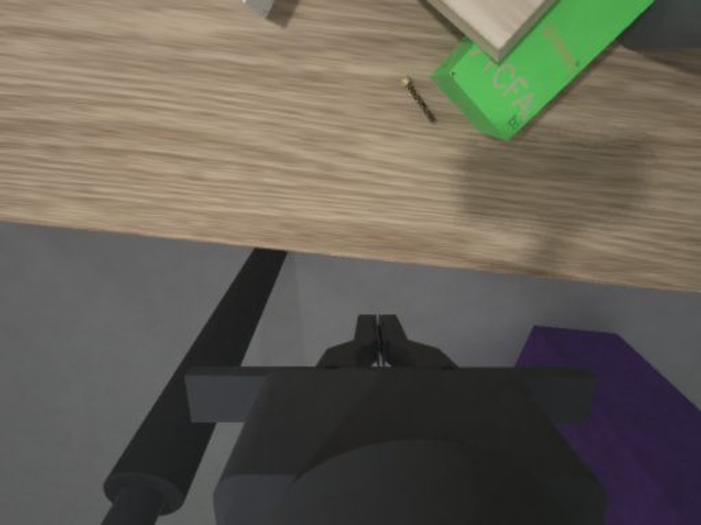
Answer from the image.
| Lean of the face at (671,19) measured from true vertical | 3° |
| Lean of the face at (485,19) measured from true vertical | 61° |
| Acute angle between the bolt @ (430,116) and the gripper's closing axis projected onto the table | 50° |
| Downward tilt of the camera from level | 62° |
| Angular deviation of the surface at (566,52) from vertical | 90° |
